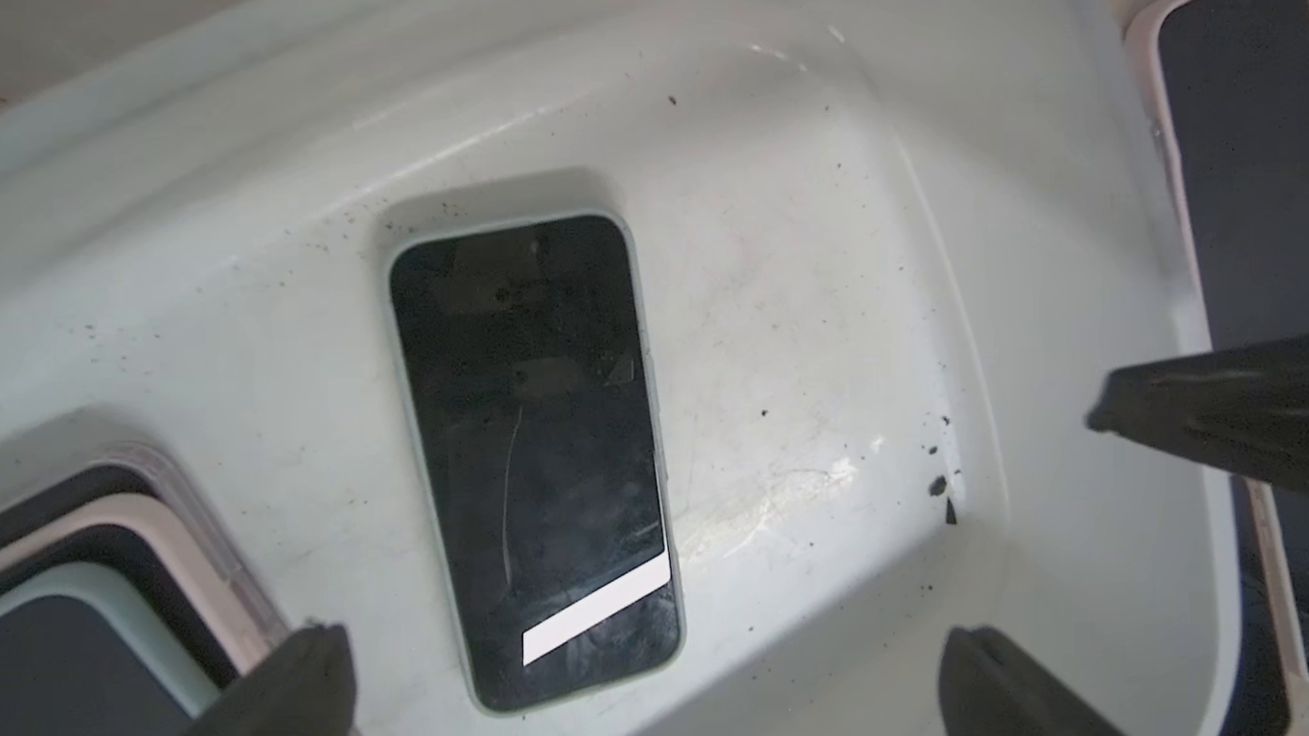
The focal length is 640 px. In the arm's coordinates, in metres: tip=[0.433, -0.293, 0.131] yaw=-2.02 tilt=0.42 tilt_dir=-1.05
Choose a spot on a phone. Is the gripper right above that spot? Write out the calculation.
Phone: pixel (524, 356)
Spot straight below the gripper: (542, 405)
Offset right in the image ≈ -0.005 m
Offset up in the image ≈ 0.015 m
Image right, in the arm's axes = (cos(yaw), sin(yaw)) = (cos(-2.02), sin(-2.02)) = (-0.434, -0.901)
Image up, in the arm's axes = (-sin(yaw), cos(yaw)) = (0.901, -0.434)
Move = offset right · image right + offset up · image up = -0.005 · (-0.434, -0.901) + 0.015 · (0.901, -0.434) = (0.016, -0.002) m
New position = tip + move = (0.433, -0.293) + (0.016, -0.002) = (0.449, -0.295) m
Distance to move = √(0.016² + (-0.002)²) = 0.016 m
Lined up (within 0.02 m)? 0.016 < 0.02, so yes
